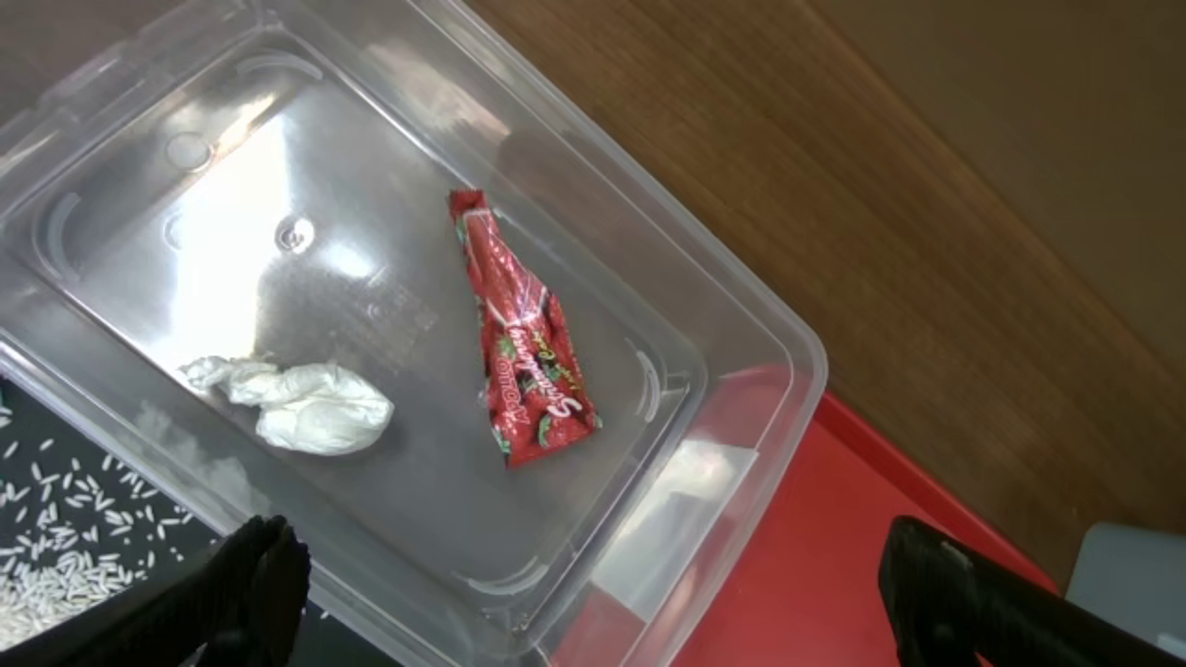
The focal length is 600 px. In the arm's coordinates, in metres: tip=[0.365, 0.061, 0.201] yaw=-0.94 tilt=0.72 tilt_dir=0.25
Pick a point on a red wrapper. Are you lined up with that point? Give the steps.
Red wrapper: at (538, 399)
Going straight down, the gripper lands at: (455, 488)
Offset right in the image ≈ 0.035 m
Offset up in the image ≈ 0.043 m
Image right, in the arm's axes = (cos(yaw), sin(yaw)) = (cos(-0.94), sin(-0.94)) = (0.590, -0.808)
Image up, in the arm's axes = (-sin(yaw), cos(yaw)) = (0.808, 0.590)
Move = offset right × image right + offset up × image up = 0.035 × (0.590, -0.808) + 0.043 × (0.808, 0.590) = (0.055, -0.003) m
New position = tip + move = (0.365, 0.061) + (0.055, -0.003) = (0.420, 0.058) m
Distance to move = √(0.055² + (-0.003)²) = 0.055 m
Lined up (within 0.02 m)? 0.055 ≥ 0.02, so no
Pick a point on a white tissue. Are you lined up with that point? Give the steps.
White tissue: at (323, 408)
Going straight down, the gripper lands at: (455, 488)
Offset right in the image ≈ -0.060 m
Offset up in the image ≈ 0.034 m
Image right, in the arm's axes = (cos(yaw), sin(yaw)) = (cos(-0.94), sin(-0.94)) = (0.590, -0.808)
Image up, in the arm's axes = (-sin(yaw), cos(yaw)) = (0.808, 0.590)
Move = offset right × image right + offset up × image up = -0.060 × (0.590, -0.808) + 0.034 × (0.808, 0.590) = (-0.008, 0.069) m
New position = tip + move = (0.365, 0.061) + (-0.008, 0.069) = (0.357, 0.130) m
Distance to move = √((-0.008)² + 0.069²) = 0.069 m
Lined up (within 0.02 m)? 0.069 ≥ 0.02, so no
